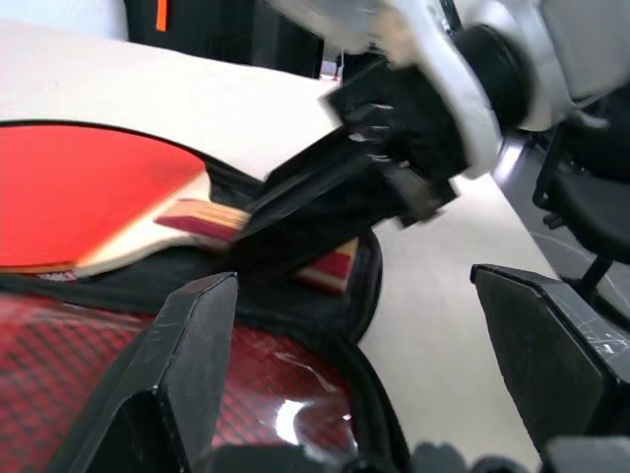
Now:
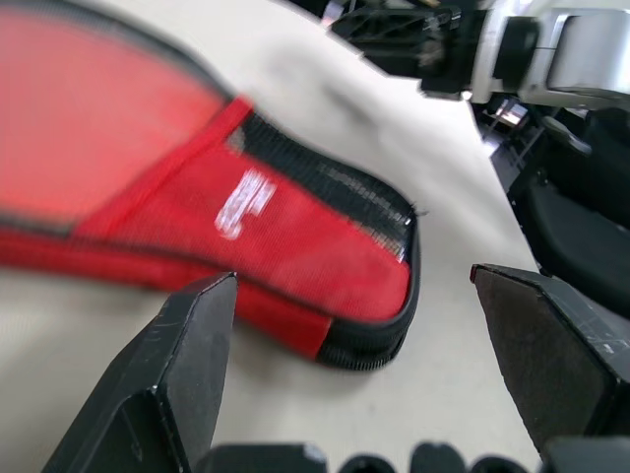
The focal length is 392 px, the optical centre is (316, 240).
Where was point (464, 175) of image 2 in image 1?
hidden
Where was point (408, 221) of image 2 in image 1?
moved
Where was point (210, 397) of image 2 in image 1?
on the gripper
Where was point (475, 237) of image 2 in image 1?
[469, 229]
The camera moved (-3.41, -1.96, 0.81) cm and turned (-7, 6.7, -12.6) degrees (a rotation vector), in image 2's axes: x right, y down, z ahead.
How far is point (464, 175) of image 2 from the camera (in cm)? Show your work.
Same point in image 1: hidden, so can't triangulate
Estimated depth ≈ 33.9 cm
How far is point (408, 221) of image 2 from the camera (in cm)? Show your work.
Same point in image 1: it moved, so can't triangulate
Estimated depth ≈ 21.2 cm
